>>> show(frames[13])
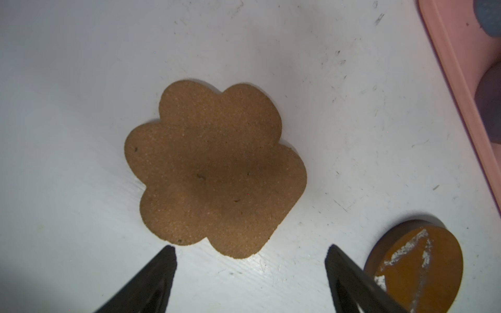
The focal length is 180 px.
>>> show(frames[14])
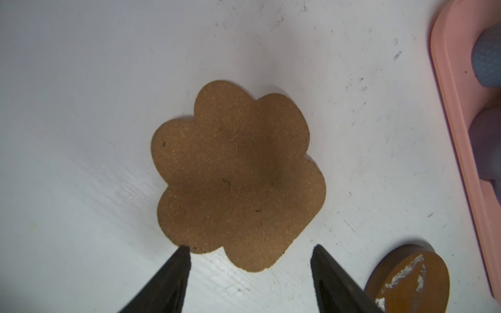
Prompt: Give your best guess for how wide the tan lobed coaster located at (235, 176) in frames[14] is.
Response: 5.1 inches

